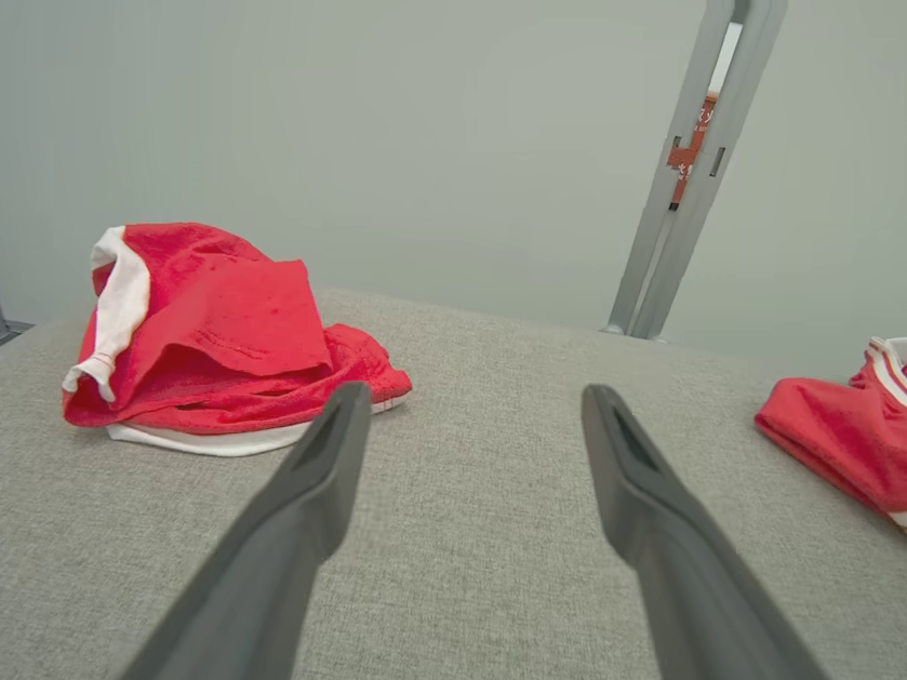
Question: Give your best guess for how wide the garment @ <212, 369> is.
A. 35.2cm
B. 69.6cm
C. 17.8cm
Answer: C.

